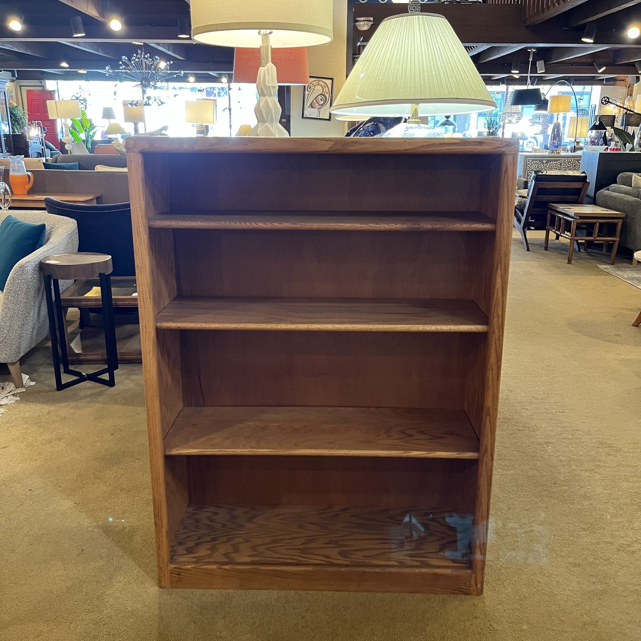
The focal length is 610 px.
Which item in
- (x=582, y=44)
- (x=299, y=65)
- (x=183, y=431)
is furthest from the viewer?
(x=582, y=44)

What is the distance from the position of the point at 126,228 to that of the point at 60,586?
2.39 meters

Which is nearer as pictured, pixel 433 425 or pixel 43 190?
pixel 433 425

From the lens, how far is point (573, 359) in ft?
12.4

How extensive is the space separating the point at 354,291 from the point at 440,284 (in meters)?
0.27

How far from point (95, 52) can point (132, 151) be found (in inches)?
434

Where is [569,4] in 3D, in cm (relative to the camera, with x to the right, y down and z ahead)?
(255, -325, 627)

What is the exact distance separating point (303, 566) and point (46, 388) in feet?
6.79

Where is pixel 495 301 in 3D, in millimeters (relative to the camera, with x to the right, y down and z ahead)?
(467, -50, 1634)

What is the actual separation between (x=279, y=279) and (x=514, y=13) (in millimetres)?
7519

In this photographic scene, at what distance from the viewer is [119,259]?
3.86 meters

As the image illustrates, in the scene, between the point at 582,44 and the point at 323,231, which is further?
the point at 582,44

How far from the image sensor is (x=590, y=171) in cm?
752

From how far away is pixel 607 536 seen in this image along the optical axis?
2131mm

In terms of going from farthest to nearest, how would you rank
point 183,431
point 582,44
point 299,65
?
point 582,44
point 299,65
point 183,431

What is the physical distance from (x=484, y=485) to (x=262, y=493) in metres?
0.82

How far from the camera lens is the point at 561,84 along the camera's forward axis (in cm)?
1541

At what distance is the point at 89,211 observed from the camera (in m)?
3.71

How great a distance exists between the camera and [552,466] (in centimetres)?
259

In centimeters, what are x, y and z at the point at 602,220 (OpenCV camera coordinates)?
(288, -102, 624)

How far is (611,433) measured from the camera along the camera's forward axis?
286 centimetres

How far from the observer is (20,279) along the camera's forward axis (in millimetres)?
3109

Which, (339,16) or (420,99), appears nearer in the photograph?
(420,99)
